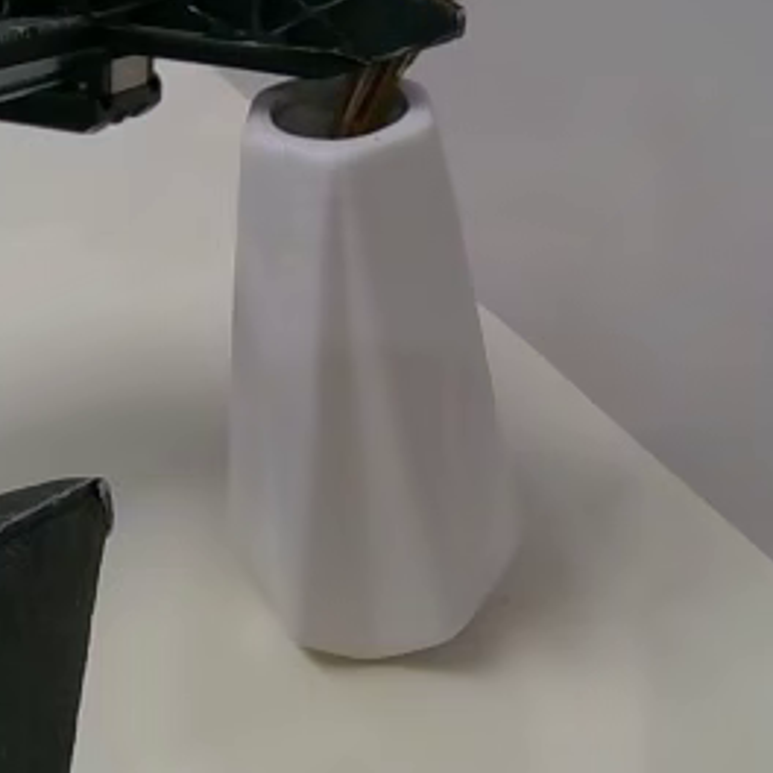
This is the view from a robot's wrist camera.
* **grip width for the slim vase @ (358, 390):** 64 millimeters
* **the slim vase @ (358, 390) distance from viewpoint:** 265 millimeters
